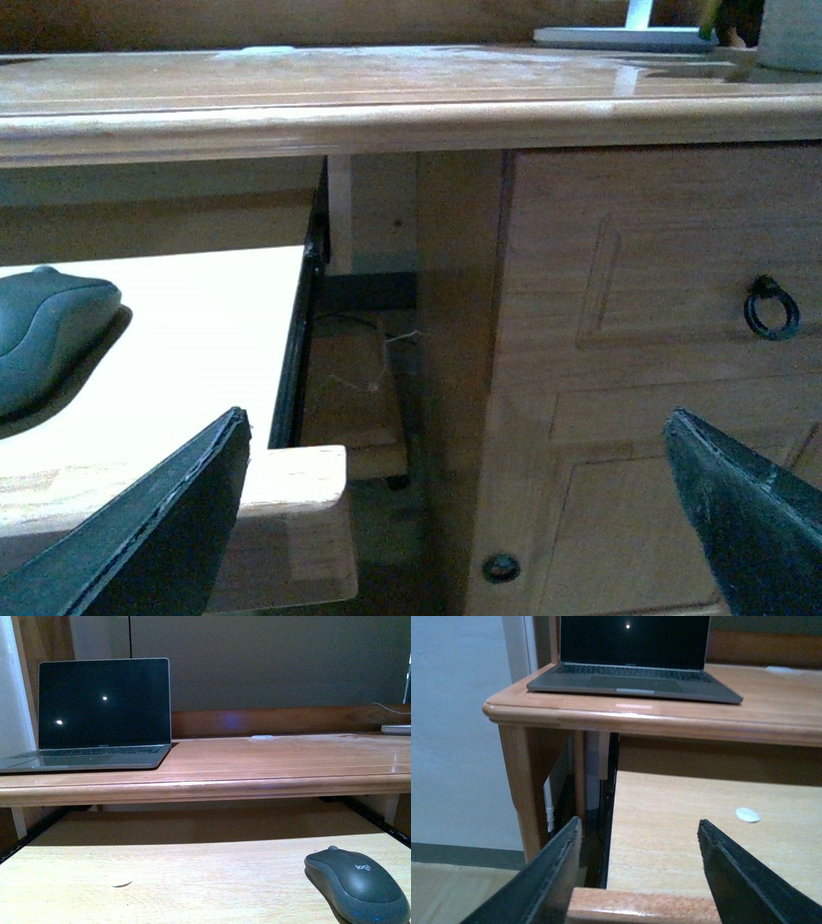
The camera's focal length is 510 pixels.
Where does the mouse at [45, 334] sit laterally compared with the fingertips?
A) left by 149mm
B) right by 149mm

A)

Give the along-axis distance from the fingertip plane to the mouse at [45, 334].
A) 41mm
B) 88mm
C) 19mm

B)

